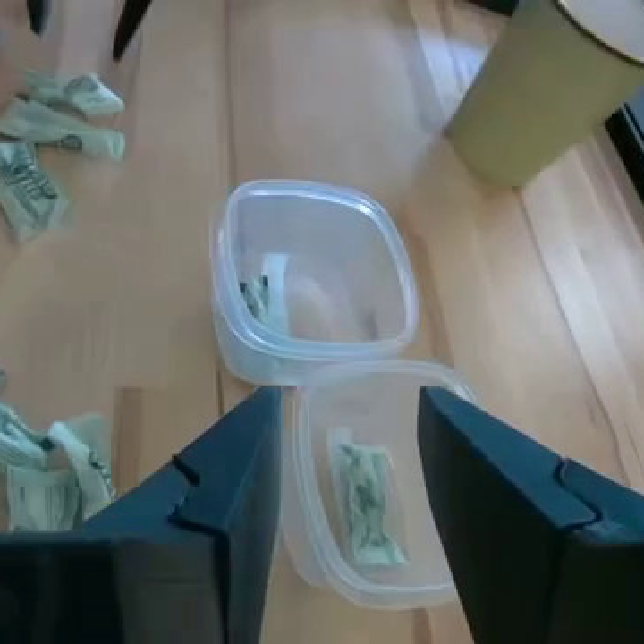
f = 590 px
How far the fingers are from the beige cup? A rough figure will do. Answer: 310 millimetres
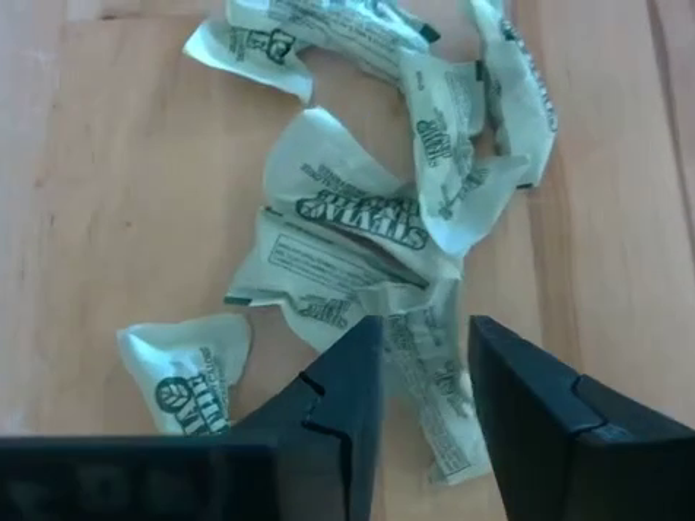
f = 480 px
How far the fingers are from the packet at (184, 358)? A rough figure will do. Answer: 61 millimetres
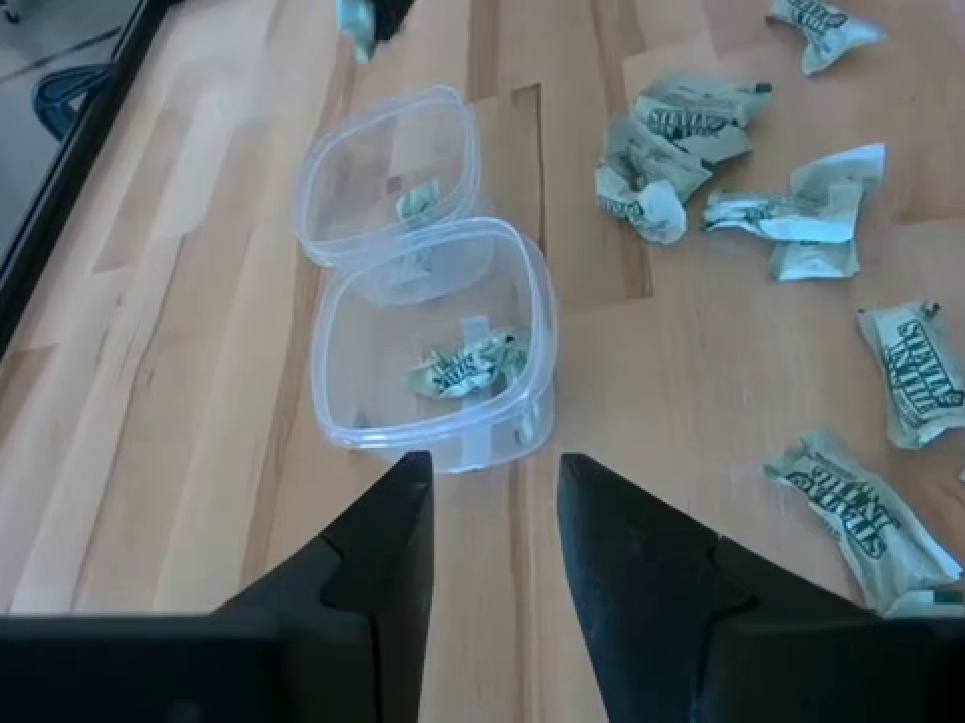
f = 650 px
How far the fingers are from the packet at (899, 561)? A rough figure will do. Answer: 142 millimetres
